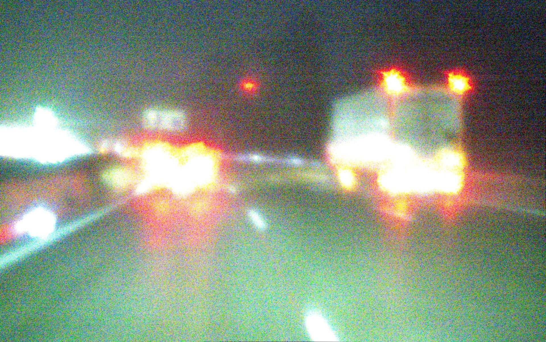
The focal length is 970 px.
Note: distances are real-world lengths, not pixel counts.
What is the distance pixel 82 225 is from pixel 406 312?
12.8m

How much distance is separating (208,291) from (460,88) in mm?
22666

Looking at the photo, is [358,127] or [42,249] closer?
[42,249]

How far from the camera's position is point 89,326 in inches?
343

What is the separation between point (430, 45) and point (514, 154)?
176 inches

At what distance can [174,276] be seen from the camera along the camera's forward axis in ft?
39.7

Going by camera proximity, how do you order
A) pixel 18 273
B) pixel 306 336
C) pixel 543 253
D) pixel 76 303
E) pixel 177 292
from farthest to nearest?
pixel 543 253
pixel 18 273
pixel 177 292
pixel 76 303
pixel 306 336

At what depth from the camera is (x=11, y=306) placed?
9.85 m

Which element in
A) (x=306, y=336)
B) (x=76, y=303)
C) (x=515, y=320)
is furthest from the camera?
(x=76, y=303)

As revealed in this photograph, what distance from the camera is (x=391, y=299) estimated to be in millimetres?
10329

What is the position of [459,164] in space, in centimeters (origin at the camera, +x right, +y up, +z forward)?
(626, 10, 3228)

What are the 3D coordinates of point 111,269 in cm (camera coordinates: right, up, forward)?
(-207, -132, 1268)

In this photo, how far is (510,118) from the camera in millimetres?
31907

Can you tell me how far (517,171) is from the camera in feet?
105

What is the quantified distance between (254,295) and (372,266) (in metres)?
3.19

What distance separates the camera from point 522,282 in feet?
39.0

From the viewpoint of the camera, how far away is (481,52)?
31.8m

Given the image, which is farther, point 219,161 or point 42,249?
point 219,161

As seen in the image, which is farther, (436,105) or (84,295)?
(436,105)

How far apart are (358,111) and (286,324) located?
934 inches

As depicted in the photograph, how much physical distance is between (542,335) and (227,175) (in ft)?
78.5

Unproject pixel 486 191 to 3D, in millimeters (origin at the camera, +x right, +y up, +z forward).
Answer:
(7116, -766, 32133)

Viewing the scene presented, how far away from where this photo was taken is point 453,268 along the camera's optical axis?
12.9 meters
